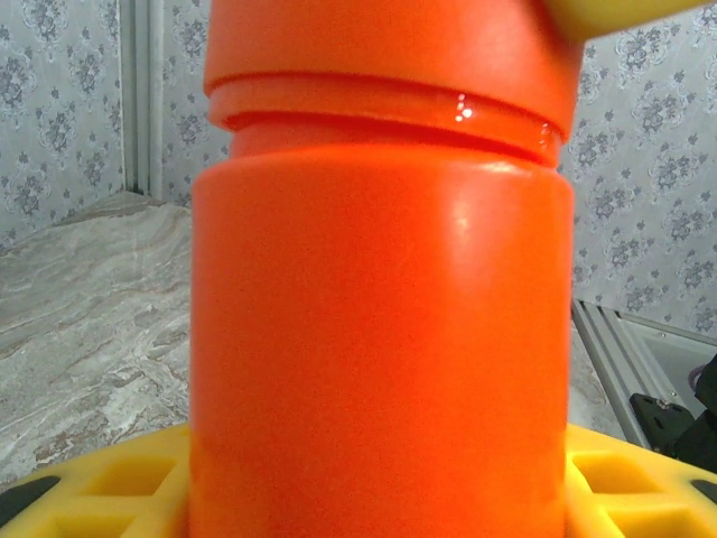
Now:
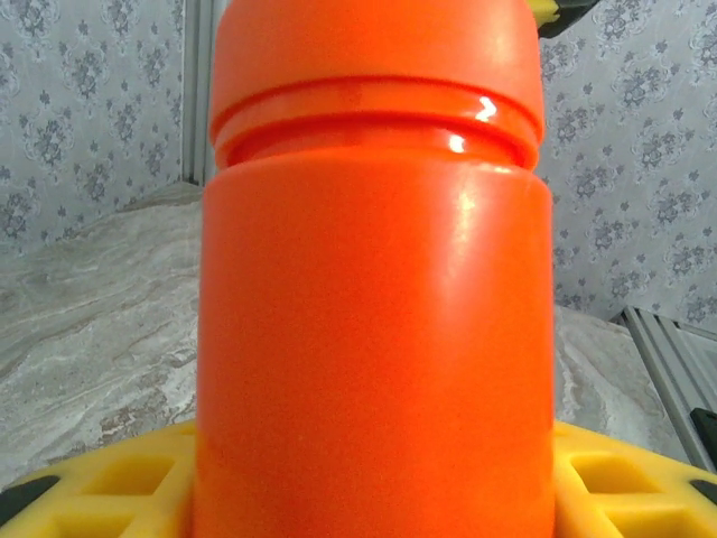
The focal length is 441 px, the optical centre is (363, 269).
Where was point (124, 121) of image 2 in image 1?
[57, 130]
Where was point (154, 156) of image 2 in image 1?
[92, 165]
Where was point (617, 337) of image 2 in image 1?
hidden
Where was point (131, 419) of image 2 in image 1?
[69, 445]
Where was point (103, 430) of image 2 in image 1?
[38, 460]
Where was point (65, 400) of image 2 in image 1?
out of view
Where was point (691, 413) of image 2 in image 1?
[630, 398]
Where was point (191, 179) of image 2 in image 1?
[135, 189]
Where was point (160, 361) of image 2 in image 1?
[101, 381]
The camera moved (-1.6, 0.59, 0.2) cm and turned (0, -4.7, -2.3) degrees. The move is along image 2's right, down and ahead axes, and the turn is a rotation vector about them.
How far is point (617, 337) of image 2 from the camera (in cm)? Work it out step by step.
Match in image 1: hidden, so can't triangulate
Estimated depth ≈ 59.3 cm
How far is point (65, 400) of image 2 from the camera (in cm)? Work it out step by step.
Match in image 1: out of view, so can't triangulate
Estimated depth ≈ 32.9 cm
